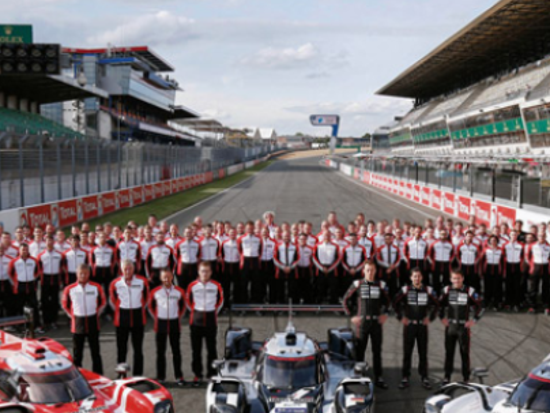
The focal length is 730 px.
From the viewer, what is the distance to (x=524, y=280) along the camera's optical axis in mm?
15091

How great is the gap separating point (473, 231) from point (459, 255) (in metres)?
0.64

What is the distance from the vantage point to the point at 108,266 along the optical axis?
13901 millimetres

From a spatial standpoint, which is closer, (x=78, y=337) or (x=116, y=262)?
(x=78, y=337)

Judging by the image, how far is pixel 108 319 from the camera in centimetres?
1414

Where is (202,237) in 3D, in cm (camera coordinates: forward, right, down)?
(1502, -149, 65)

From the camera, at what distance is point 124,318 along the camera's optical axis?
1012 cm

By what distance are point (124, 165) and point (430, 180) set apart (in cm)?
1685

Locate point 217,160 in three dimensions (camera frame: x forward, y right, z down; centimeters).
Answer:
(7769, -607, -482)

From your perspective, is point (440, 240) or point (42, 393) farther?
point (440, 240)

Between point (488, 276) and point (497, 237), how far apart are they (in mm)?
814

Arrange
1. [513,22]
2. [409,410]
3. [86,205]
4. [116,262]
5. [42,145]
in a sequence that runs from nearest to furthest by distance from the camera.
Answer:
1. [409,410]
2. [116,262]
3. [42,145]
4. [86,205]
5. [513,22]

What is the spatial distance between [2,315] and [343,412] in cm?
822

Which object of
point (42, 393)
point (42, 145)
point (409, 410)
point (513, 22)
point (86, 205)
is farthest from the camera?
point (513, 22)

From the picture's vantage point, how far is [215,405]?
7.51m

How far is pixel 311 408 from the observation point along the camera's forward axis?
7.72 m

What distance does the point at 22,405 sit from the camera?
7249 millimetres

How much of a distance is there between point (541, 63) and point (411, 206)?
3148 cm

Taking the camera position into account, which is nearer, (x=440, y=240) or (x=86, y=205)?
(x=440, y=240)

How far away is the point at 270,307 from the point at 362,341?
151 inches

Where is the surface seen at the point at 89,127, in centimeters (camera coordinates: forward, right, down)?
(7425, -1857, -783)

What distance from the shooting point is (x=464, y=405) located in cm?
754

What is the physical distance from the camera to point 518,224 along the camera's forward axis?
675 inches
